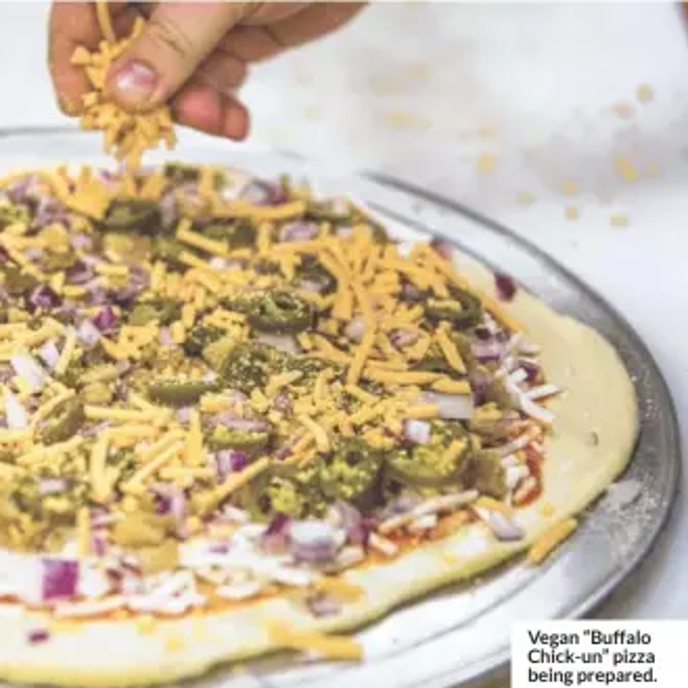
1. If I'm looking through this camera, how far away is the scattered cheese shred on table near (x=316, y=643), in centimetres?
Looks like 78.0 centimetres.
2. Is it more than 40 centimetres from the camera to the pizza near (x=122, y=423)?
Yes
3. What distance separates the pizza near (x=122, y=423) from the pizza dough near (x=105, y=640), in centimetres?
The distance is about 9.4 centimetres.
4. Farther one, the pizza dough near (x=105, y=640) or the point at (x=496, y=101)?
My answer is the point at (x=496, y=101).
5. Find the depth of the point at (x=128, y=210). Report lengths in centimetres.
That's 97.6 centimetres.
